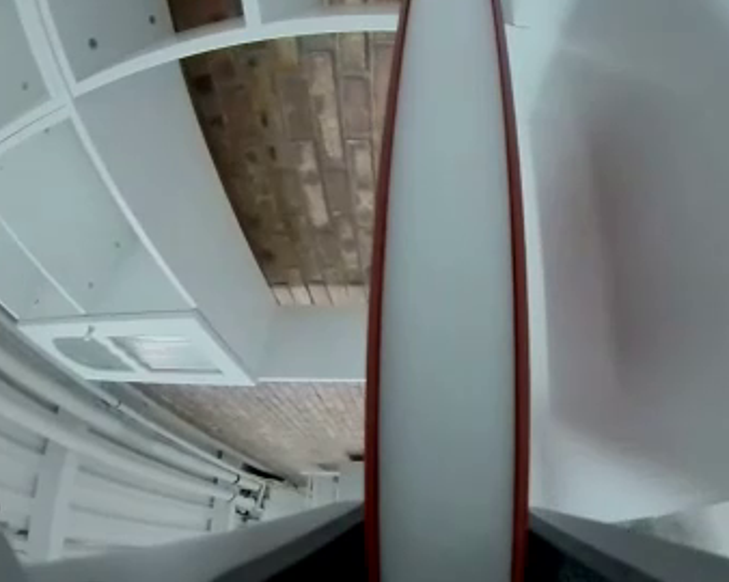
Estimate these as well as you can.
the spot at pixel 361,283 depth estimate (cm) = 100.5
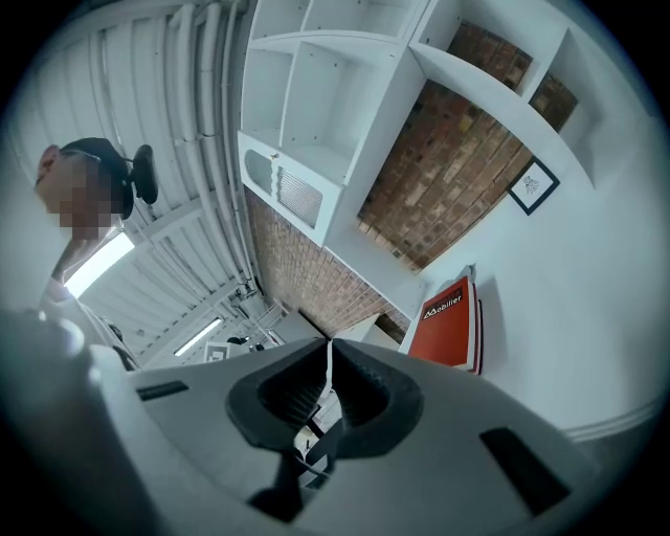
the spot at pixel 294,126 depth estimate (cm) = 48.5
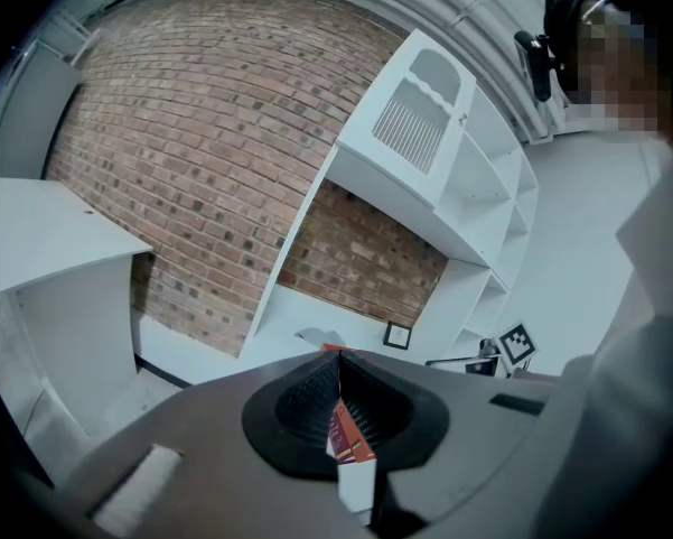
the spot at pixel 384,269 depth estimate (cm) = 77.6
